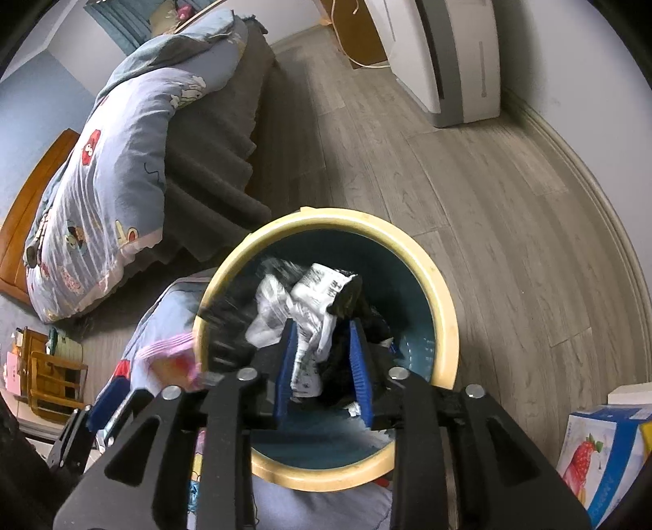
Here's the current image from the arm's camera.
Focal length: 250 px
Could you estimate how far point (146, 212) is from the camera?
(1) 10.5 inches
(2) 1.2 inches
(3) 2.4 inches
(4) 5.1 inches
(1) 10.5 inches
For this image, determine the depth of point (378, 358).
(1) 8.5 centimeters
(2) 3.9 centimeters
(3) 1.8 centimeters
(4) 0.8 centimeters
(1) 8.5 centimeters
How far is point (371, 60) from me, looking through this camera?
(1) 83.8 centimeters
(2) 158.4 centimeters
(1) 83.8 centimeters
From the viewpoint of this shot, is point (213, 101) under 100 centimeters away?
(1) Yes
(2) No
(1) Yes
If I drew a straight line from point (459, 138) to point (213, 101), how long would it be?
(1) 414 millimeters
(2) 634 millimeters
(2) 634 millimeters
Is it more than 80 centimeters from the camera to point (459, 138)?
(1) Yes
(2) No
(2) No
